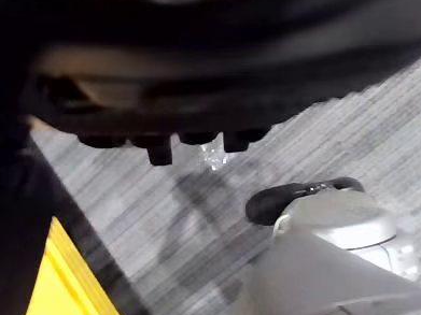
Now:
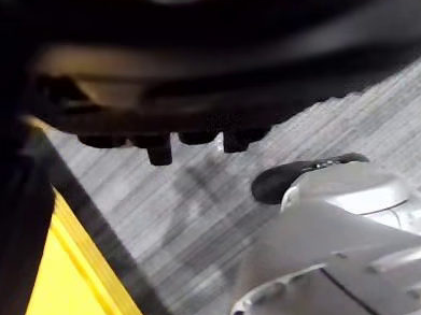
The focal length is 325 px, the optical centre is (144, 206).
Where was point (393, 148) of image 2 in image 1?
[385, 172]
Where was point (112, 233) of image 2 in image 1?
[105, 251]
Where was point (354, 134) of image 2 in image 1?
[347, 157]
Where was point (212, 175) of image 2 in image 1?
[208, 194]
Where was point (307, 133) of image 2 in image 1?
[300, 156]
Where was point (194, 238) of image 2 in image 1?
[188, 257]
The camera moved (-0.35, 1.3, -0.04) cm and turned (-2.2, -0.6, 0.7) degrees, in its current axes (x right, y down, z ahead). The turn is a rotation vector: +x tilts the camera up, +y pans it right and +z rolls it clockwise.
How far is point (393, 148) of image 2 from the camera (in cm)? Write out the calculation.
Same point in image 1: (385, 172)
Lens distortion: small
With the camera's turn undone = (385, 172) rotated by (2.2, 0.6, -0.7) degrees = (391, 156)
Shift in y = 156 - 148 = 8 px, too small to triangulate
Depth by eye ~ 54.7 cm
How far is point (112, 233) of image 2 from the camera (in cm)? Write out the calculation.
Same point in image 1: (105, 251)
Lens distortion: small
With the camera's turn undone = (105, 251) rotated by (2.2, 0.6, -0.7) degrees = (109, 239)
Shift in y = 239 - 233 = 6 px, too small to triangulate
Depth by eye ~ 70.3 cm
